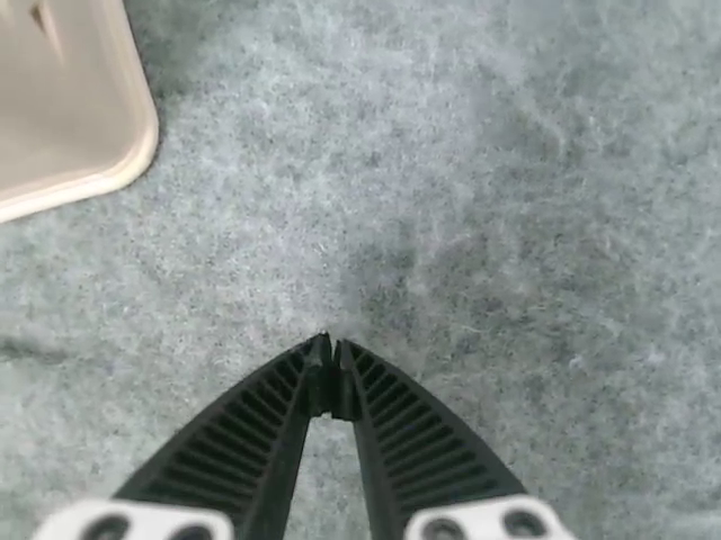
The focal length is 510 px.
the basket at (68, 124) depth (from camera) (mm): 116
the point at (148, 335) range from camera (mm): 148
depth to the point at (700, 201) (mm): 144
